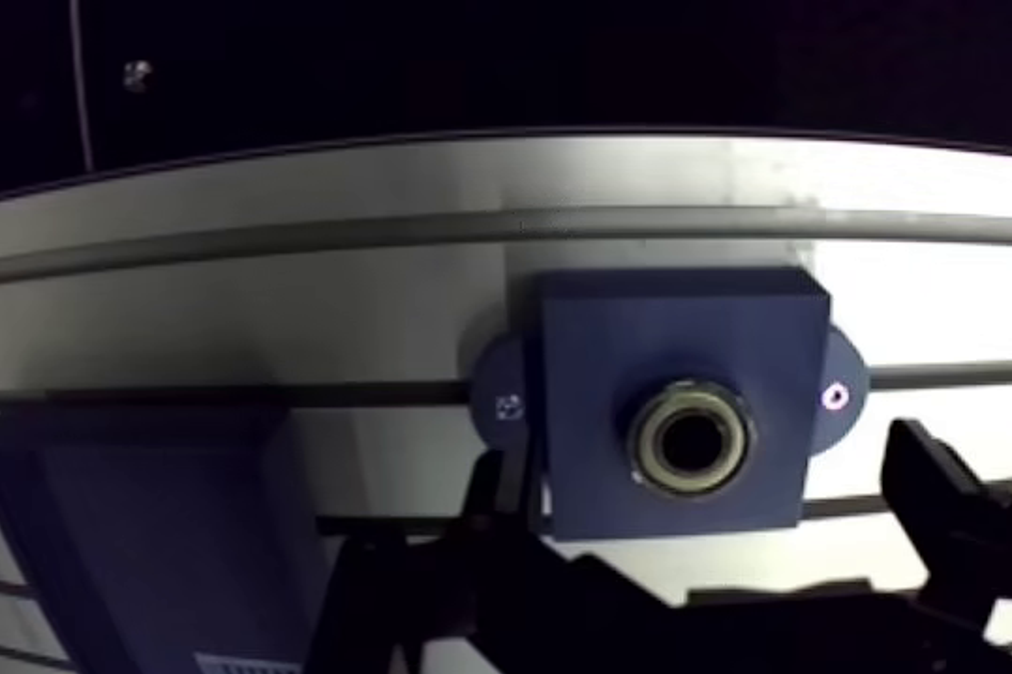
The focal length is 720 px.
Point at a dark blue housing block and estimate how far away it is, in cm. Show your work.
Position in the image: (644, 327)
Edges: (544, 405), (817, 401)
Size in the image = sqrt((817 - 544)^2 + (405 - 401)^2) = 273 px
Actual size ≈ 7.4 cm
Depth = focal length * actual size / size in the image = 720 * 7.4 / 273 = 19.5 cm
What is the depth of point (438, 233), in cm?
19.8
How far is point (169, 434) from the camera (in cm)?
19.3
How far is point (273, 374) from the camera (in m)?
0.21
